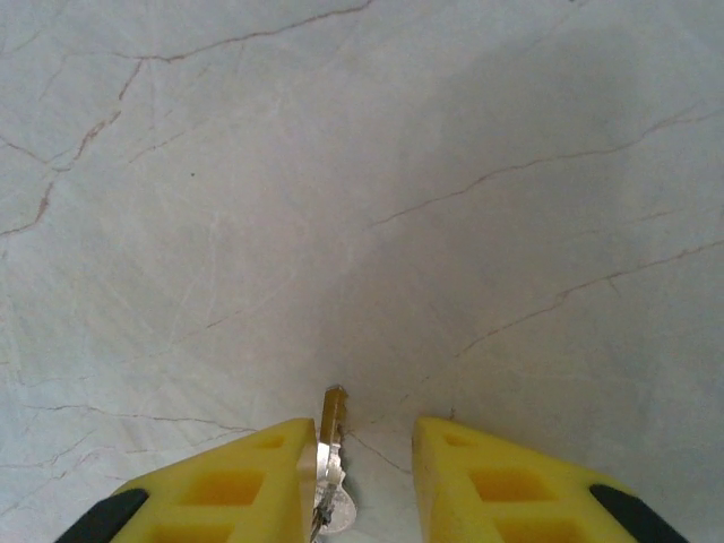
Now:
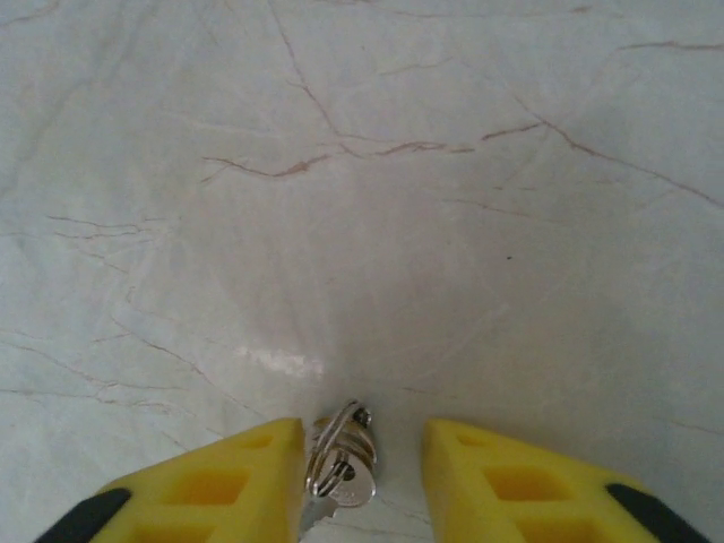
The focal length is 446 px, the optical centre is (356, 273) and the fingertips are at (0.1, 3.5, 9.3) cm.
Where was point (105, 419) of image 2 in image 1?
[70, 490]
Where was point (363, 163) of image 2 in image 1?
[73, 171]
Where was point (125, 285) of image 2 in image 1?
[13, 372]
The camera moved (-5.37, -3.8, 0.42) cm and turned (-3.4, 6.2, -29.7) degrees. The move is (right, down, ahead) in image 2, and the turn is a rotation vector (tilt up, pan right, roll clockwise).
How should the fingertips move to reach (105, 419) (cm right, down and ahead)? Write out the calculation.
Same point in image 1: (70, 490)
Lens distortion: small
With the camera's turn undone = (70, 490) rotated by (3.4, -6.2, 29.7) degrees = (-67, 284)
Parallax in x = -67 - 105 = -172 px
Pixels from centre = -67 - 356 = -423 px
Depth = (focal length × move right - pixels from centre × move ahead) / parallax = (446 × (-5.37) - (-423) × 0.42) / (-172) = (-2395.02 - (-177.66)) / (-172) = -2217.36 / (-172) = 12.9 cm
Right of the camera = (x - centre x) × depth / focal length = (105 - 356) × 12.9 / 446 = -7.3 cm
Down from the camera = (y - centre y) × depth / focal length = (419 - 273) × 12.9 / 446 = 4.2 cm
Offset = (right, down, depth) - fingertips = (-7.3, 4.2, 12.9) - (0.1, 3.5, 9.3) = (-7.4, 0.7, 3.6) cm
Between the fingers? no
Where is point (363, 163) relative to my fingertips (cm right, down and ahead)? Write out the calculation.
Same point in image 1: (73, 171)
Lens distortion: small
With the camera's turn undone = (73, 171) rotated by (3.4, -6.2, 29.7) degrees = (100, -18)
Parallax in x = 100 - 363 = -263 px
Pixels from centre = 100 - 356 = -256 px
Depth = (focal length × move right - pixels from centre × move ahead) / parallax = (446 × (-5.37) - (-256) × 0.42) / (-263) = (-2395.02 - (-107.52)) / (-263) = -2287.5 / (-263) = 8.7 cm
Right of the camera = (x - centre x) × depth / focal length = (363 - 356) × 8.7 / 446 = 0.1 cm
Down from the camera = (y - centre y) × depth / focal length = (163 - 273) × 8.7 / 446 = -2.1 cm
Offset = (right, down, depth) - fingertips = (0.1, -2.1, 8.7) - (0.1, 3.5, 9.3) = (0.0, -5.6, -0.6) cm
Between the fingers? no
